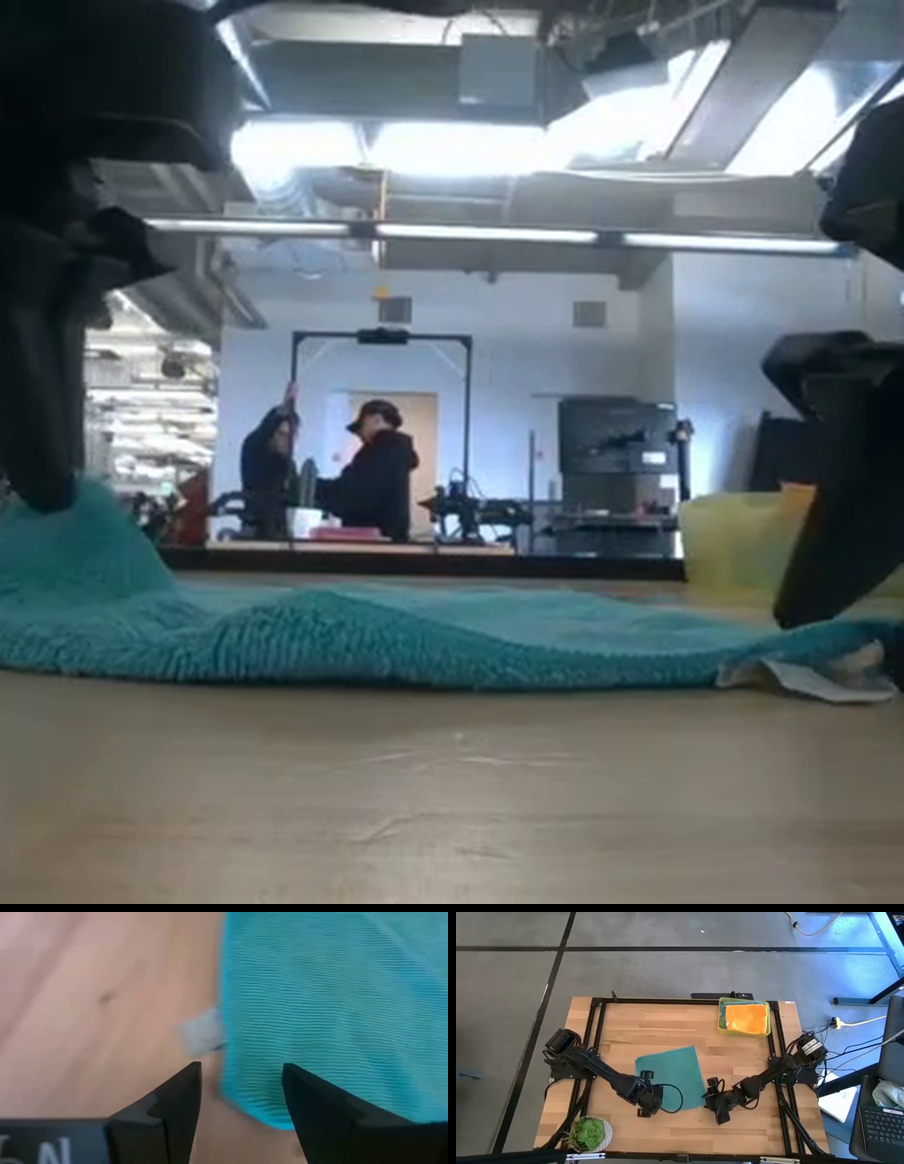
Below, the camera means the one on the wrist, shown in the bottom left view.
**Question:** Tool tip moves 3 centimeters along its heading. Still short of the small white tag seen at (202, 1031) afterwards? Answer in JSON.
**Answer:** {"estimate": false}

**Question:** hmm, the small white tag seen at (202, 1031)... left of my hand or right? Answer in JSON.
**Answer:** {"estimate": "left"}

